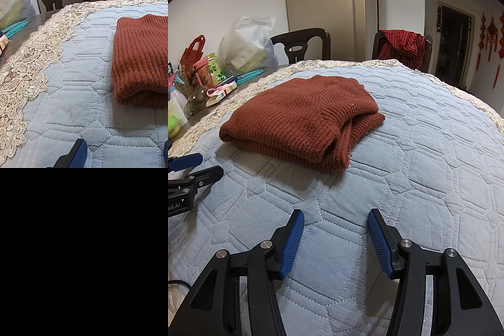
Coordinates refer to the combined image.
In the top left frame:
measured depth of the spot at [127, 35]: 17.4 centimetres
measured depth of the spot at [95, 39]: 26.5 centimetres
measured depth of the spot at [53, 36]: 32.6 centimetres
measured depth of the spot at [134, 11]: 37.1 centimetres
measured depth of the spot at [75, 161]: 9.2 centimetres
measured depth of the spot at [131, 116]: 13.2 centimetres
